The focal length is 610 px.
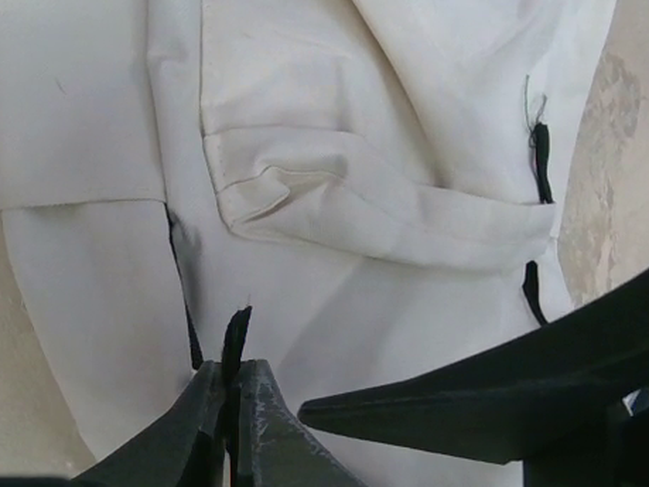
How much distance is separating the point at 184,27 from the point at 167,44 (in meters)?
0.01

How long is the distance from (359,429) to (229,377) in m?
0.08

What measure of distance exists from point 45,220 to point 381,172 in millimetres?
133

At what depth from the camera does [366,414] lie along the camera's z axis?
18.7 centimetres

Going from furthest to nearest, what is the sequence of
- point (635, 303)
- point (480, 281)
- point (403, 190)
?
point (480, 281)
point (403, 190)
point (635, 303)

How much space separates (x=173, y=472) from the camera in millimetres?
77

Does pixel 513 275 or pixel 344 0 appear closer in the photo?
pixel 344 0

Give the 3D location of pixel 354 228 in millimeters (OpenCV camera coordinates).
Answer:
(11, -6, 249)

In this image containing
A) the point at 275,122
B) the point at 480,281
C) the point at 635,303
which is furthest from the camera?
the point at 480,281

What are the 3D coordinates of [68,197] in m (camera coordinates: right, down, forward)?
(-0.080, -0.014, 0.185)

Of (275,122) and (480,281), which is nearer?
(275,122)

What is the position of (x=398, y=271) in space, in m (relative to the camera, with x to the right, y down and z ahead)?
(0.033, 0.013, 0.280)

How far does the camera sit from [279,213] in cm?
22.8

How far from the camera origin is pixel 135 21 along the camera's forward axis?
0.669 feet

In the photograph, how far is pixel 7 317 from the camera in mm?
238

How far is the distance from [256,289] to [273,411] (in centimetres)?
13.0

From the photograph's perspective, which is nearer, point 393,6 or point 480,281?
point 393,6

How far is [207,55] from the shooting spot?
0.736ft

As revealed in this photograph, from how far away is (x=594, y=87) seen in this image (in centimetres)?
51.7

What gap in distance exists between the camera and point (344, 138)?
0.802ft

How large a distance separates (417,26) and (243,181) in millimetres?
112

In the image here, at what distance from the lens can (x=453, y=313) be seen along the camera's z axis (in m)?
0.31
